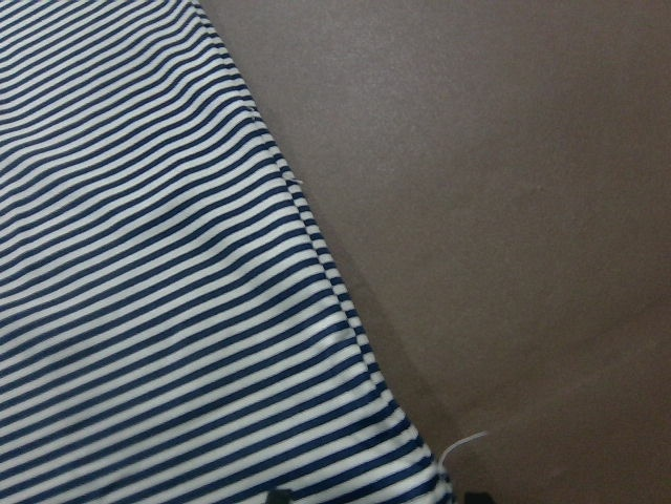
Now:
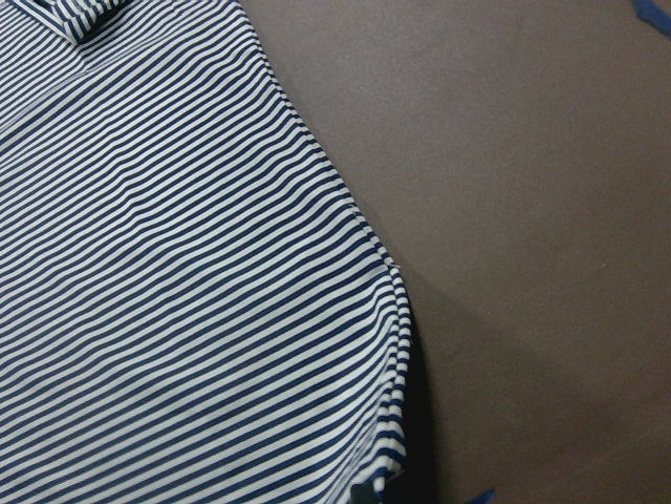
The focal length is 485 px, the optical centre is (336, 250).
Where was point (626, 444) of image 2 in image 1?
[554, 396]
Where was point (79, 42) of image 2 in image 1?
out of view
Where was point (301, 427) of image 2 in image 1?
[162, 372]
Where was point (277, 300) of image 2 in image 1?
[151, 219]
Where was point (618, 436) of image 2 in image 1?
[545, 386]
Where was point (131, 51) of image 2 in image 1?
out of view
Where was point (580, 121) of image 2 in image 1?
[522, 27]
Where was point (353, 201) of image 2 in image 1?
[256, 106]
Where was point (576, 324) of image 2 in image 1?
[503, 254]
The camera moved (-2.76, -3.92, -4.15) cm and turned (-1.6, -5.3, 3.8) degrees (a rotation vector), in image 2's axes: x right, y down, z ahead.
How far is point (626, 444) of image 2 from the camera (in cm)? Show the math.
Same point in image 1: (554, 396)
Lens distortion: small
Corrected for the turn = (554, 396) rotated by (1.6, 5.3, -3.8) degrees = (618, 371)
Disparity in y = 371 − 444 = -73 px
Pixels from centre = 371 − 250 = 121 px
Depth = (focal length × move down − pixels from centre × move ahead) / disparity = (485 × (-3.92) − 121 × (-4.15)) / (-73) = (-1901.2 − (-502.15)) / (-73) = -1399.05 / (-73) = 19.2 cm
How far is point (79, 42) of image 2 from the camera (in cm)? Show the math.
Same point in image 1: out of view, so can't triangulate
Depth ≈ 33.2 cm
